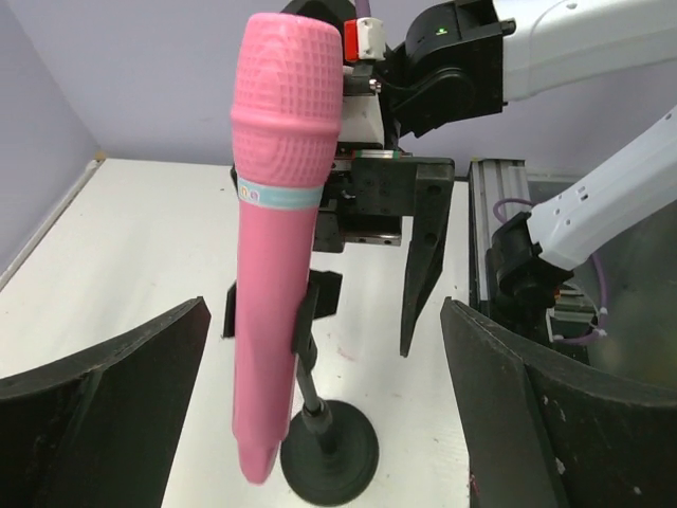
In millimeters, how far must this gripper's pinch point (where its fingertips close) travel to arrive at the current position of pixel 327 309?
107

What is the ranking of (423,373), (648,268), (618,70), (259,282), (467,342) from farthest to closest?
1. (648,268)
2. (423,373)
3. (618,70)
4. (259,282)
5. (467,342)

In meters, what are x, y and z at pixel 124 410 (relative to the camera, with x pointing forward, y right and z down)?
(0.093, -0.049, 0.034)

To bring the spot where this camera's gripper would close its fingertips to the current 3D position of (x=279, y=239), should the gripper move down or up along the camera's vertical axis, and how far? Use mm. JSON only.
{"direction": "up", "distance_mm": 27}

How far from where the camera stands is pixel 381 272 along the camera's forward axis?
2.012ft

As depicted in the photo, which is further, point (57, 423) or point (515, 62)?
point (515, 62)

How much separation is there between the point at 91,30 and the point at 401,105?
2.085 feet

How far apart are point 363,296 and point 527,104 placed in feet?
1.31

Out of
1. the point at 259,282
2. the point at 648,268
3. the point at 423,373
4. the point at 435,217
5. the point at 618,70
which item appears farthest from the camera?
the point at 648,268

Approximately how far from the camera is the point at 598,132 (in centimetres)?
66.8

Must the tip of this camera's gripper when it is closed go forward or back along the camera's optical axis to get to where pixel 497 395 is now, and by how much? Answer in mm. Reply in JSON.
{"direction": "back", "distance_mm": 52}

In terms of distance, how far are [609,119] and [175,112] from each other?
739 millimetres

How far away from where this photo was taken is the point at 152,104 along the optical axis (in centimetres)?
74.8

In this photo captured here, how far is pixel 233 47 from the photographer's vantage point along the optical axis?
0.65 metres

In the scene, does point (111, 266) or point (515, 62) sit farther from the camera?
point (111, 266)

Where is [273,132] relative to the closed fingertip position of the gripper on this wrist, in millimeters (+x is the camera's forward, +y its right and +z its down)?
(3, -19, -65)

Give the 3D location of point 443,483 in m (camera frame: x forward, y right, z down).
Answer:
(0.439, 0.109, 0.239)

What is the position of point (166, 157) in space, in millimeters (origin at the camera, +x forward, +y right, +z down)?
(841, -357, -208)

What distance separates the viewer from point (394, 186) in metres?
0.25

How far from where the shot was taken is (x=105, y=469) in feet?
0.28

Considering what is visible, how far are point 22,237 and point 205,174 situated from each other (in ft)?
1.06

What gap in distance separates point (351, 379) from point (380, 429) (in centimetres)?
6.9

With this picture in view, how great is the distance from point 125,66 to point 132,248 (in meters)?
0.31

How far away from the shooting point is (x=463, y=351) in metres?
0.12

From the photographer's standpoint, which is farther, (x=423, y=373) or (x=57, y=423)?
(x=423, y=373)

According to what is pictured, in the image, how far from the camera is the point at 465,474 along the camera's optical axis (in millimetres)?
443

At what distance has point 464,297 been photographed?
581mm
